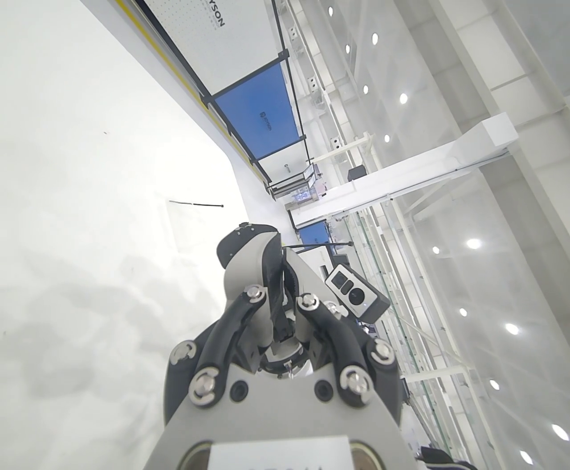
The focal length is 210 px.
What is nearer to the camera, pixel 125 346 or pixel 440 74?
pixel 125 346

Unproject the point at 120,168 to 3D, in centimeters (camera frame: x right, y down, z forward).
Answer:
(-20.5, -10.1, 25.7)

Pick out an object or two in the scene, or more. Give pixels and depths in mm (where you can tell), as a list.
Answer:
- white table (89, 178): 215 mm
- spare zip tie (196, 204)

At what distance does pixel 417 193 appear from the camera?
159.98 inches

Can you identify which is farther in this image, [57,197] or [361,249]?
[361,249]

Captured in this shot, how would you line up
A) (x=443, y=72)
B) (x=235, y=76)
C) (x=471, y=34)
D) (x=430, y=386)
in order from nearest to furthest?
(x=235, y=76) → (x=471, y=34) → (x=443, y=72) → (x=430, y=386)

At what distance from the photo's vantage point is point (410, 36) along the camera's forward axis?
307.1 cm

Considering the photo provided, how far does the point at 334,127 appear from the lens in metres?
4.93

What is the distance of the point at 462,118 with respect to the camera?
279.0cm

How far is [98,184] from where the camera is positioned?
0.728 ft

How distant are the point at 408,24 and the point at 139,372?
513.9 centimetres

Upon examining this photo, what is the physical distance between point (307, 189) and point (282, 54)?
2239 millimetres

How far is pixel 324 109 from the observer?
4929 millimetres

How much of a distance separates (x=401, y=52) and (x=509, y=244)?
11.634 ft

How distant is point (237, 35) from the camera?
4.981 ft

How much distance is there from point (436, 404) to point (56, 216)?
6344 millimetres

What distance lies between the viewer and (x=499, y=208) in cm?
273.8

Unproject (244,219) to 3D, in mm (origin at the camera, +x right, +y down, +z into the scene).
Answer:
(-105, -83, 608)
